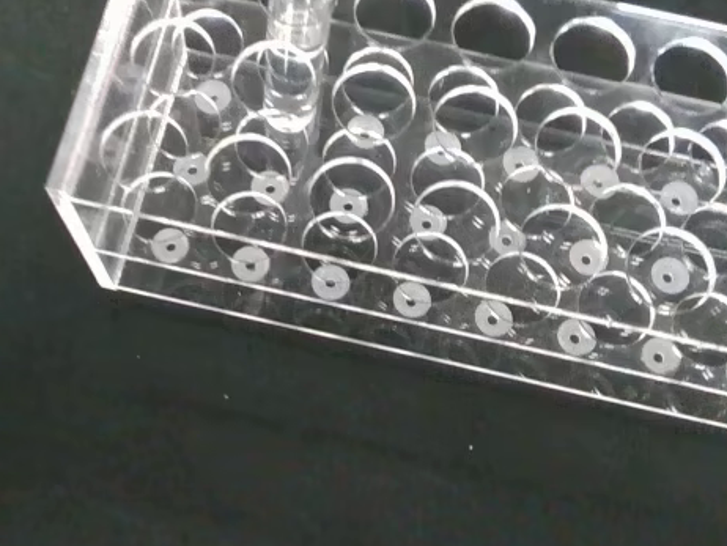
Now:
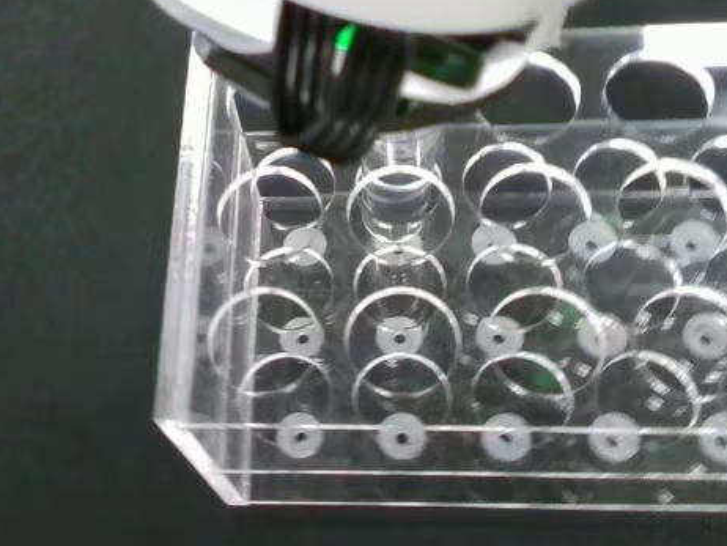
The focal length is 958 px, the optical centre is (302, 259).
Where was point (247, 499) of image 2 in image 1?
[116, 284]
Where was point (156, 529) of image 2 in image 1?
[38, 295]
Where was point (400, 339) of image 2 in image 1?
[270, 189]
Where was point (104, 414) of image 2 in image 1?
[12, 196]
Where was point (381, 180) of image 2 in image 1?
[286, 50]
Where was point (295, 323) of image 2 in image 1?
[186, 154]
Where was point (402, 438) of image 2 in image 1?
[250, 265]
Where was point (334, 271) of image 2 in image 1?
[229, 119]
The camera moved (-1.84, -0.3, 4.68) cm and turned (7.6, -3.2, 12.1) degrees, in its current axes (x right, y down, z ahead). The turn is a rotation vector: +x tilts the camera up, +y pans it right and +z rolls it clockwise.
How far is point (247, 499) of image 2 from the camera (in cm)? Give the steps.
In image 1: (116, 284)
Lens distortion: small
Without the rotation = (116, 284) rotated by (-7.6, 3.2, -12.1) degrees = (191, 444)
Shift in x = 191 - 247 = -56 px
Pixels from centre = 191 - 302 = -111 px
Depth = (focal length × move right - pixels from centre × move ahead) / shift = (958 × (-1.84) - (-111) × 4.68) / (-56) = (-1762.72 - (-519.48)) / (-56) = -1243.24 / (-56) = 22.2 cm
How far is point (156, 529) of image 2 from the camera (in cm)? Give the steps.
In image 1: (38, 295)
Lens distortion: small
Without the rotation = (38, 295) rotated by (-7.6, 3.2, -12.1) degrees = (117, 471)
Shift in y = 471 - 529 = -58 px
Pixels from centre = 471 - 259 = 212 px
Depth = (focal length × move down - pixels from centre × move ahead) / shift = (958 × (-0.3) - 212 × 4.68) / (-58) = (-287.4 - 992.16) / (-58) = -1279.56 / (-58) = 22.1 cm
